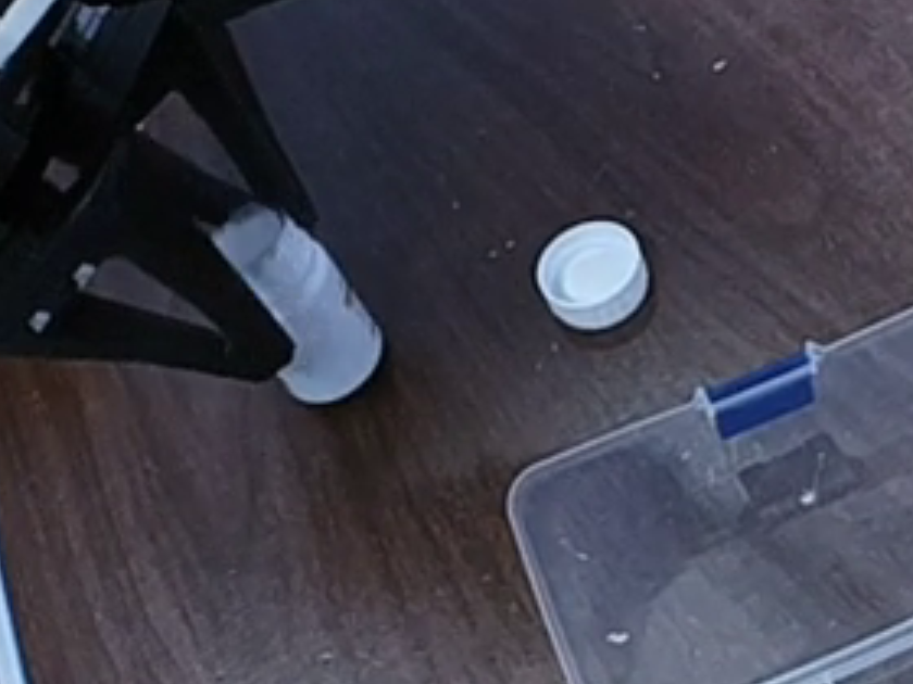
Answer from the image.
To crop this photo so the blue latch is cut out but the white bottle at pixel [272, 249] stays in, which side should be trimmed: right or left?
1: right
2: left
Answer:
1
Which way should I push the white cap at pixel [588, 271] to get it closer to the blue latch: left or right, from the camera's view?
1: right
2: left
Answer:
1
If the white bottle at pixel [272, 249] were moved halfway toward the white cap at pixel [588, 271], would it then be left of the white cap at pixel [588, 271] in the camera's view?
1: no
2: yes
Answer:
2
If the picture loses rows of pixels from its top, does the blue latch outlast the white cap at pixel [588, 271]?
1: yes
2: no
Answer:
1
